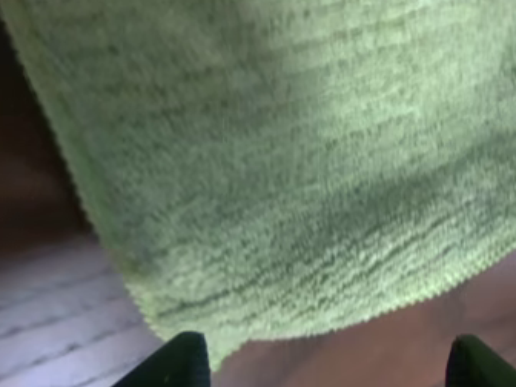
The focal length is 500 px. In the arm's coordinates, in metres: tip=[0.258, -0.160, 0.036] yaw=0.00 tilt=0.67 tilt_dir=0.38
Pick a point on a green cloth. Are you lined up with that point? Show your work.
Green cloth: at (355, 86)
Going straight down, the gripper lands at: (236, 295)
Error right in the picture ≈ 0.041 m
Error up in the picture ≈ 0.049 m
Picture right, in the arm's axes = (cos(yaw), sin(yaw)) = (cos(0.00), sin(0.00)) = (1.000, 0.000)
Picture up, in the arm's axes = (-sin(yaw), cos(yaw)) = (0.000, 1.000)
Move = error right * picture right + error up * picture up = 0.041 * (1.000, 0.000) + 0.049 * (0.000, 1.000) = (0.041, 0.049) m
Goal = tip + move = (0.258, -0.160) + (0.041, 0.049) = (0.299, -0.111) m
Length of the move = sqrt(0.041^2 + 0.049^2) = 0.064 m
Lined up (within 0.02 m)? 0.064 >= 0.02, so no
